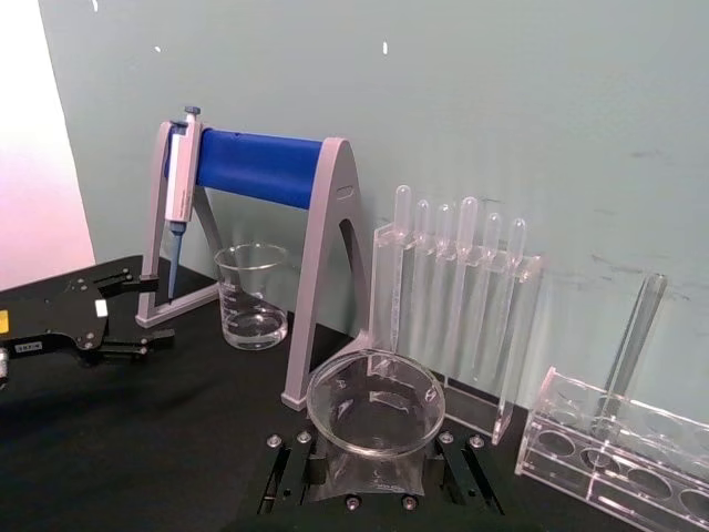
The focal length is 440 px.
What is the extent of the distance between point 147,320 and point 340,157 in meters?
0.375

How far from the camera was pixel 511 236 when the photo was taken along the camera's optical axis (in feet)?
1.234

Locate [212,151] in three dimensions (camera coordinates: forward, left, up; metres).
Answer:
(0.515, 0.165, 0.137)

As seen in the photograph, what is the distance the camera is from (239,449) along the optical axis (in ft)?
1.343

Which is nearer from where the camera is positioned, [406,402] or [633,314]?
[406,402]

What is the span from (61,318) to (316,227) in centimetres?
23.5

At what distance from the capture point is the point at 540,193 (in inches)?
15.75

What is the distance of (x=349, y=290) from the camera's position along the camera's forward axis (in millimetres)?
585

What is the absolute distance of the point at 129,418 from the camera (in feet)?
1.451

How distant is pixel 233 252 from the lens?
22.98 inches

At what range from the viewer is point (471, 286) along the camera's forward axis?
1.501 ft

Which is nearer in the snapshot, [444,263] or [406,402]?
[406,402]

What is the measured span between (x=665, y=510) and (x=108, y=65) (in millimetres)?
986

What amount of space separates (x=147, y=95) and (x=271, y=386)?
1.790ft

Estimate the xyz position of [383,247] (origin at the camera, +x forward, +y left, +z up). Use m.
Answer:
(0.450, -0.033, 0.019)

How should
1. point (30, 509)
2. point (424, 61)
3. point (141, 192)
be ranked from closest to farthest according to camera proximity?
1. point (30, 509)
2. point (424, 61)
3. point (141, 192)

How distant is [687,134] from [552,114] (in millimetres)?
99

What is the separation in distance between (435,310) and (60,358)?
1.504 ft

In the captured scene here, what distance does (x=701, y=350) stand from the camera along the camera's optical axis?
36.0 centimetres

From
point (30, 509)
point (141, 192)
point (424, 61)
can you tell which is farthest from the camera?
point (141, 192)

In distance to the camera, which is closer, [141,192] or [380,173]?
[380,173]

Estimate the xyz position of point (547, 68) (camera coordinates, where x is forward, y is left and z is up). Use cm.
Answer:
(36.6, -16.6, 16.8)

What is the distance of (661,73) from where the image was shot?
0.323m
